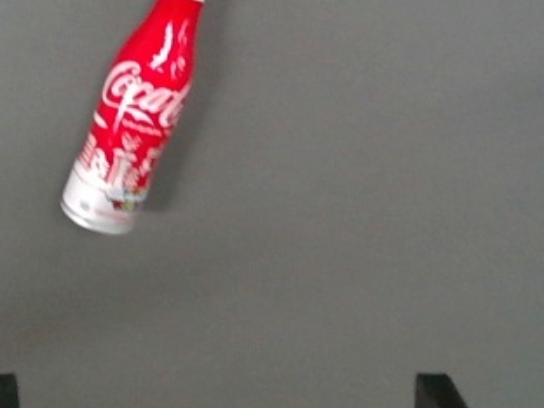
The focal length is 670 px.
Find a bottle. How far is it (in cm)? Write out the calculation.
Position in the image: (145, 89)
Endpoints: (105, 79), (180, 108)
Span in pixels = √((180 - 105)² + (108 - 79)²) = 80 px
True span ≈ 5.0 cm
Distance from the camera = focal length × true span / span in pixels = 670 × 5.0 / 80 = 41.9 cm
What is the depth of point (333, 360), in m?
0.544
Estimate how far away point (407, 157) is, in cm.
49.5
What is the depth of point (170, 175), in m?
0.488
